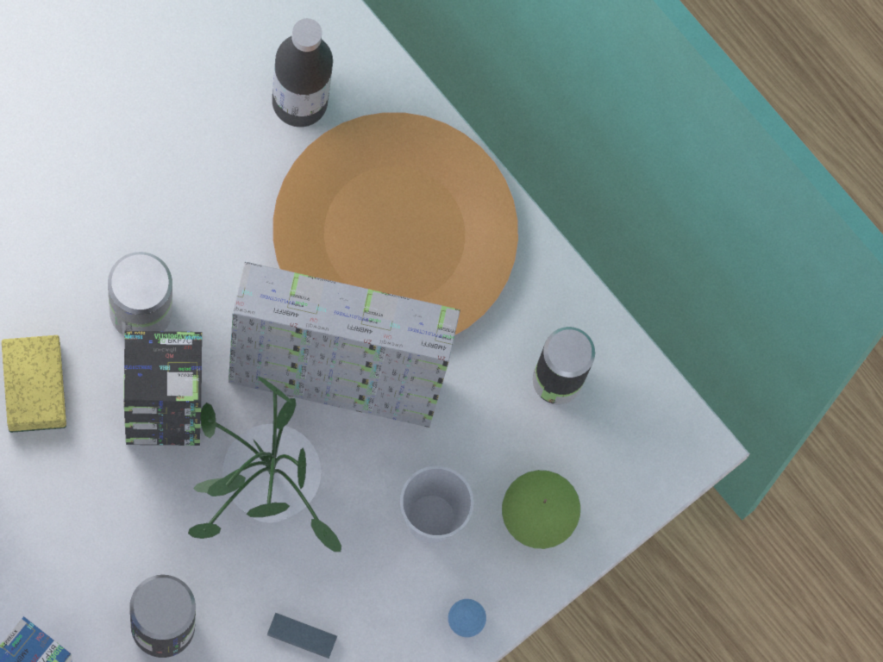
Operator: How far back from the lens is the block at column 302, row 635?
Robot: The block at column 302, row 635 is at a depth of 4.03 m.
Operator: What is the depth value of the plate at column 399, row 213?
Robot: The plate at column 399, row 213 sits 4.16 m from the camera.
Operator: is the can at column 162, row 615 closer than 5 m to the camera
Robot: yes
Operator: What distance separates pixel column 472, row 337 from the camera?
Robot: Pixel column 472, row 337 has a depth from the camera of 4.14 m.
